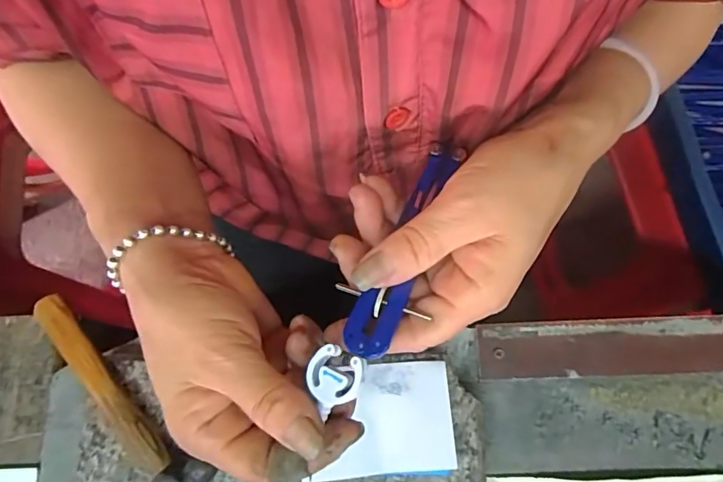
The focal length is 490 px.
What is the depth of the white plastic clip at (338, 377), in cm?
21.1
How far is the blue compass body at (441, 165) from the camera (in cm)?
23.7
